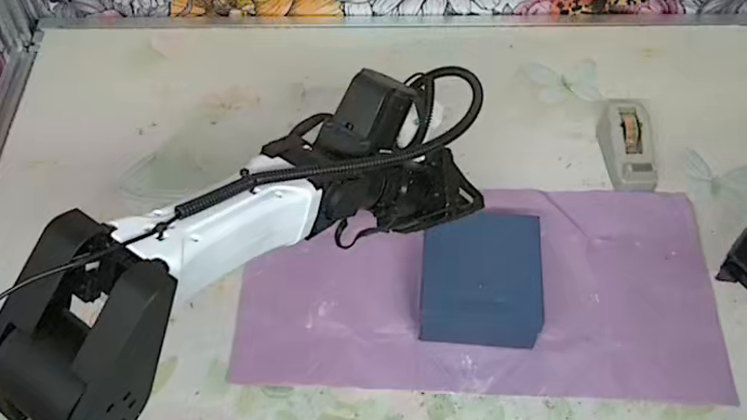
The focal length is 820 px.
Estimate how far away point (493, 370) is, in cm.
90.1
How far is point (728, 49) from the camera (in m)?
1.242
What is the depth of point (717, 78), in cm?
120.7
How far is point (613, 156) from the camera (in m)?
1.060
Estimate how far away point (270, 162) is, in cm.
65.9
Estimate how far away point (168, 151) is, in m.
1.083
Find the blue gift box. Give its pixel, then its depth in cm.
(482, 281), 88.9 cm
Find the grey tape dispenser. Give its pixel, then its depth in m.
(625, 125), 1.060 m
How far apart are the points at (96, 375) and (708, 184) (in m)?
0.833
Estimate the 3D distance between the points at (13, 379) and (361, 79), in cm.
36.1
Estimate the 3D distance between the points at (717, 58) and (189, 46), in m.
0.795
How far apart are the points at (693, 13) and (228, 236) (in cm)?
96.8
